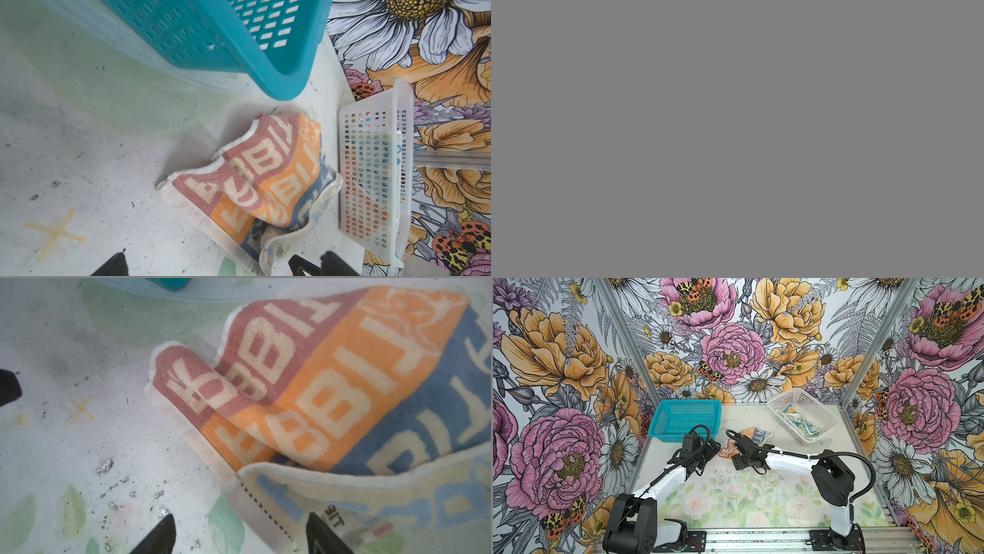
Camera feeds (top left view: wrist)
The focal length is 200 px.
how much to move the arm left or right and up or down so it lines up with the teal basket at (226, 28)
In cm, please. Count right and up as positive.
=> (+0.1, +9.3)
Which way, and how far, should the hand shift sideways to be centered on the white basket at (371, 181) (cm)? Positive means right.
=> +29.1
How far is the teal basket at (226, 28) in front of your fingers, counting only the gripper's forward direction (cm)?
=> 2.9
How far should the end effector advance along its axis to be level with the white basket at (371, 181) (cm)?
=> 26.0
